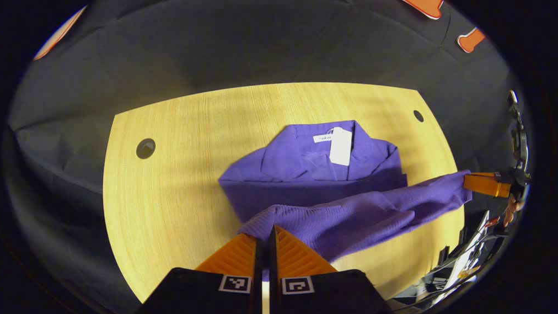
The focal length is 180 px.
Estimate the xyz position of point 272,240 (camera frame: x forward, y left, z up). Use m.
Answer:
(0.121, 0.004, -0.072)

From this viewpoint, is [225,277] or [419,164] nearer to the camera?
[225,277]

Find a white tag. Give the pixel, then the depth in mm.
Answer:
(341,147), 405 mm

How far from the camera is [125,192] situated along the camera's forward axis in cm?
29.6

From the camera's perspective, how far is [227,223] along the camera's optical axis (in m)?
0.316

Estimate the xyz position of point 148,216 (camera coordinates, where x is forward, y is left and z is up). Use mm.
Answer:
(289, 286, -150)

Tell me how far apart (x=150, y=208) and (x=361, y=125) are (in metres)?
0.583

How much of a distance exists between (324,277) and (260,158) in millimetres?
326

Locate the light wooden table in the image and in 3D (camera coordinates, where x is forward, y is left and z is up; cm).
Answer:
[174, 177], at (33.8, 23.0, -5.1)

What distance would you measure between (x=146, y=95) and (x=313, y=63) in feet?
1.400

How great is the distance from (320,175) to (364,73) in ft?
1.205

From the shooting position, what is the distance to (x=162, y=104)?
40.7 centimetres

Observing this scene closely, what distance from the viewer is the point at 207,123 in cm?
40.4

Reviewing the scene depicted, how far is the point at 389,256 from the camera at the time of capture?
0.317 metres

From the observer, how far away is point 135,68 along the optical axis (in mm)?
219

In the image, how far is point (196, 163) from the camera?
1.181 feet

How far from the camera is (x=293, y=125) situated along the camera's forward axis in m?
0.413

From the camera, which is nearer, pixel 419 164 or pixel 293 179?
pixel 293 179

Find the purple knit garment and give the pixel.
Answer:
(320, 177)
